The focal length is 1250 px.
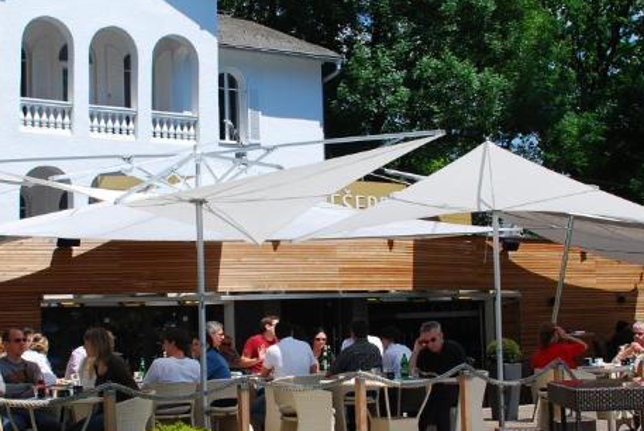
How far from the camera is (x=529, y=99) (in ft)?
124

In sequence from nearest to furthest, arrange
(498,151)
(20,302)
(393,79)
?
1. (498,151)
2. (20,302)
3. (393,79)

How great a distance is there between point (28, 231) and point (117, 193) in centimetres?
160

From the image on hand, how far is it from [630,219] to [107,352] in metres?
6.18

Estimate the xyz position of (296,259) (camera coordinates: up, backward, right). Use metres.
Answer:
(-0.73, -20.46, -0.42)

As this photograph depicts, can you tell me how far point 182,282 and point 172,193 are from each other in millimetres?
8039

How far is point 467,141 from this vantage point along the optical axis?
3666 cm

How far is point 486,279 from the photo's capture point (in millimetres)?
22967

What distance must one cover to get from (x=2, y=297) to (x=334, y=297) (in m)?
5.81

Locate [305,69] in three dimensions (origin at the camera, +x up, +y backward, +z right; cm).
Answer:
(382, -3295, -45)

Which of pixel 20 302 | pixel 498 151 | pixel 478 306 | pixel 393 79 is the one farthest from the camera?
pixel 393 79

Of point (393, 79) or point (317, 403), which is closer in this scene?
point (317, 403)

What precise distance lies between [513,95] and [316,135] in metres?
7.73

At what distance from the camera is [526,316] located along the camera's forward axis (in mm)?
23403

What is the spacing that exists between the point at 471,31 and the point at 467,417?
27111 millimetres

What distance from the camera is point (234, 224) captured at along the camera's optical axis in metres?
13.1

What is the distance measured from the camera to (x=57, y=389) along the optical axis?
12.3 m

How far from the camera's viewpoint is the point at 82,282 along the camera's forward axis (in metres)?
18.8

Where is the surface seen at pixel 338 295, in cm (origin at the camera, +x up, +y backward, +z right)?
(-134, -2099, 28)

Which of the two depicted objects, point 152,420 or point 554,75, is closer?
point 152,420

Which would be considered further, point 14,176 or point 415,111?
point 415,111

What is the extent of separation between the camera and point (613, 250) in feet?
66.1

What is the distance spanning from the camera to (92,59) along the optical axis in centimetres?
3007
